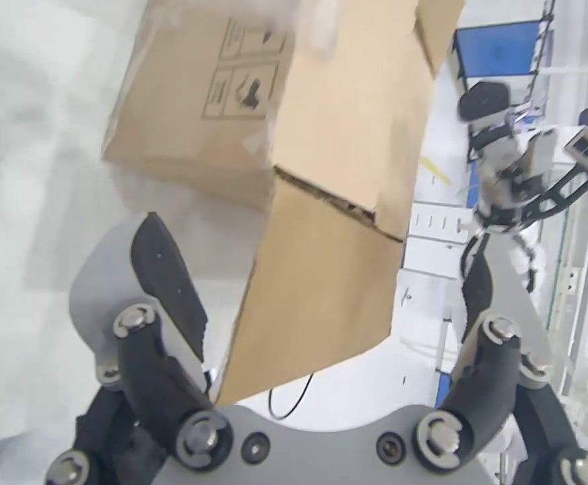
Prompt: What's the depth to point (563,306)?
Response: 16.8 feet, roughly.

Prompt: How far away does point (384,358) sit from the point where this was shot?
Response: It's roughly 11.0 feet from the lens.

Prompt: Does point (463,366) appear deeper in the image than point (42,439)? (Y/N)
Response: N

Prompt: Camera-to-point (165,331) range?
Response: 0.3 feet.

